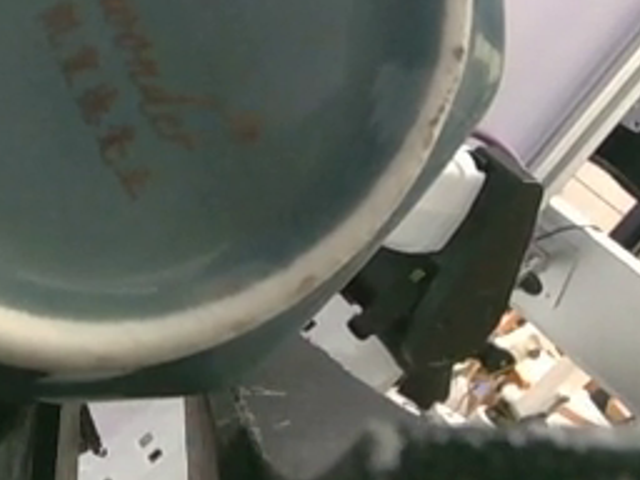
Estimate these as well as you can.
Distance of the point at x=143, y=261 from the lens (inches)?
3.0 inches.
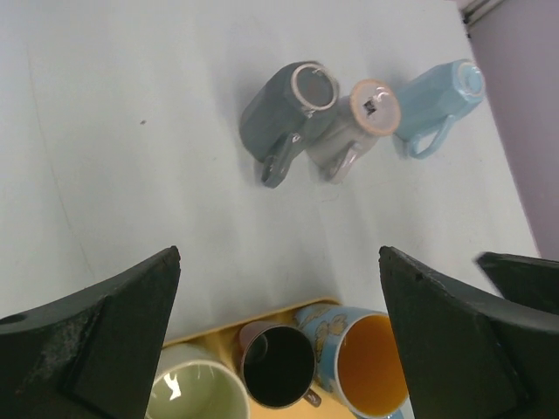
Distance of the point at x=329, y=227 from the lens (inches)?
16.8 inches.
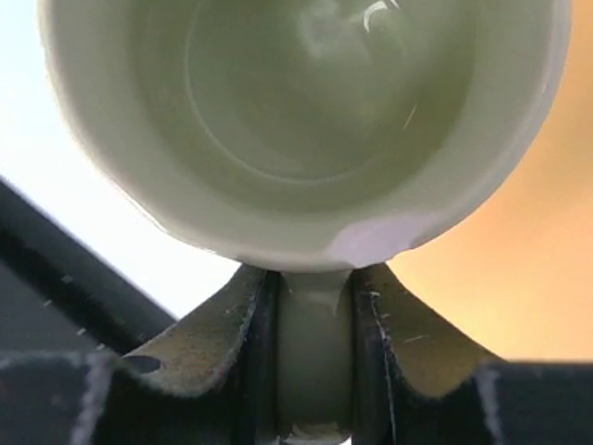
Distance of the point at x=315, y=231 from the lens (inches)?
4.4 inches.
